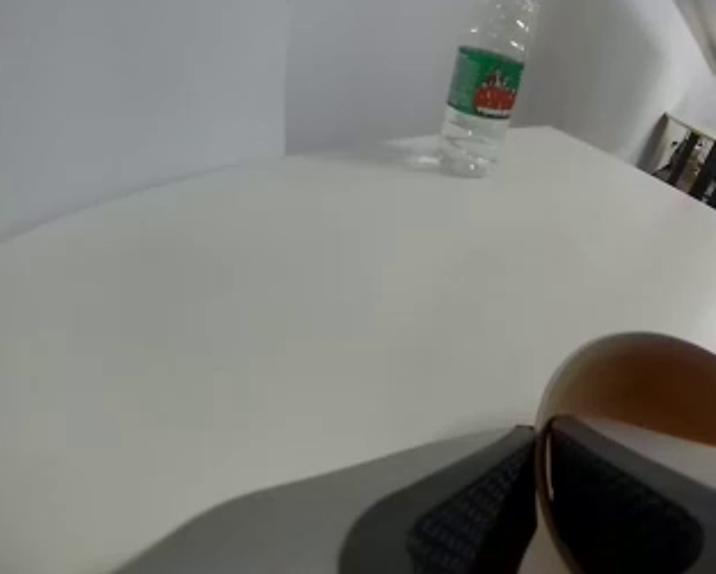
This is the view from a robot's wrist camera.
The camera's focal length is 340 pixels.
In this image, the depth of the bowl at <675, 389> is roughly 10 centimeters.
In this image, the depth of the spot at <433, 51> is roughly 53 centimeters.
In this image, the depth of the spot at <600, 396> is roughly 12 centimeters.
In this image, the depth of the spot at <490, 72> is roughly 24 centimeters.
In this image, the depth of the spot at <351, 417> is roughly 15 centimeters.
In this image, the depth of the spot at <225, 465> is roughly 14 centimeters.
